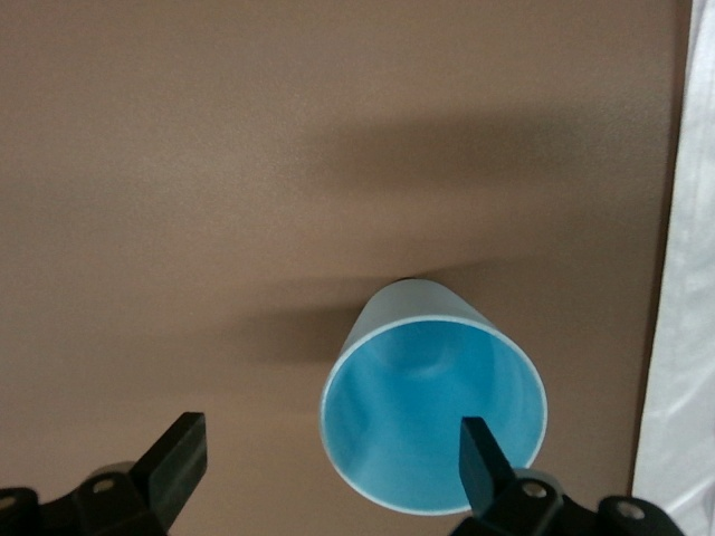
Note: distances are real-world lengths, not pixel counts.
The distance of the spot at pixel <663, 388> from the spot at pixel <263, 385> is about 21.2 centimetres.
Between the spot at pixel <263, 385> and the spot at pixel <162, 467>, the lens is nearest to the spot at pixel <162, 467>.
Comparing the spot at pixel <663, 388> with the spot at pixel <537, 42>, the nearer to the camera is the spot at pixel <537, 42>.
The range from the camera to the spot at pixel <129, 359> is 23.5 centimetres.
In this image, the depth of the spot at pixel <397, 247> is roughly 21.4 centimetres.
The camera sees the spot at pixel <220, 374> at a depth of 23.5 centimetres.
